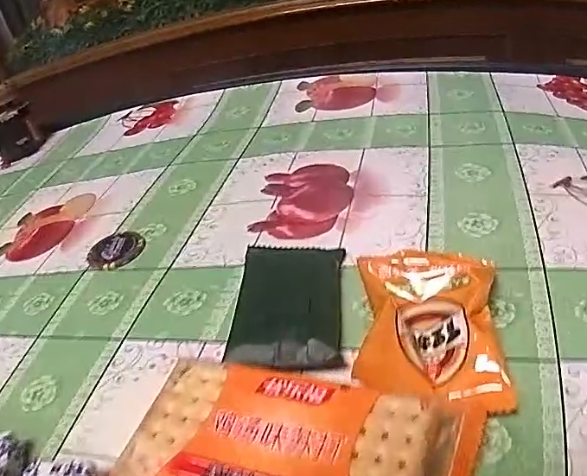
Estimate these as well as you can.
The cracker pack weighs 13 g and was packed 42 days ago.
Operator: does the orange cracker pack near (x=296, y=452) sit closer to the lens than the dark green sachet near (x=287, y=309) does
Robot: yep
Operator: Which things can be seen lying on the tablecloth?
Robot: A cracker pack, an orange packet, a dark green sachet and a dark round object
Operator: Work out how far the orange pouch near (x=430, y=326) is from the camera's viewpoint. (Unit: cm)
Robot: 20.3
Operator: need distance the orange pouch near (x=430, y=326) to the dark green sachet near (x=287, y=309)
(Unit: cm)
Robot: 6.7
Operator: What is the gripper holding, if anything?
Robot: Nothing clearly visible; no gripper can be made out
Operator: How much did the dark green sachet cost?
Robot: Can't tell from the photo
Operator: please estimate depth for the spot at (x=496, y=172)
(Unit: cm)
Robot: 32.0
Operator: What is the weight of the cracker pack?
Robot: The cracker pack weighs 13 g.
